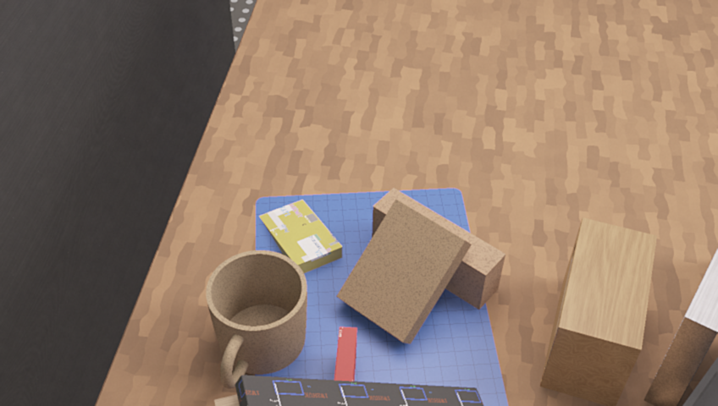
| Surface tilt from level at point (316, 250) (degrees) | 11° |
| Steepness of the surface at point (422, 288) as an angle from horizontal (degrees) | 36° |
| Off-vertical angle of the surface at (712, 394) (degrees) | 90° |
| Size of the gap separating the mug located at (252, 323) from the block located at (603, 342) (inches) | 8.4 inches |
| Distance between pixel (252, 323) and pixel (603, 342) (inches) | 12.5 inches |
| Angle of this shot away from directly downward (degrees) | 43° |
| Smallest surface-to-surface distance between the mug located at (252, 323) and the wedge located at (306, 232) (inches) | 1.4 inches |
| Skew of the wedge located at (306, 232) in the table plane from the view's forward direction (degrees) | 29° |
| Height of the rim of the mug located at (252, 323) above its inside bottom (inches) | 2.8 inches |
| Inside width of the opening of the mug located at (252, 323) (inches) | 3.1 inches |
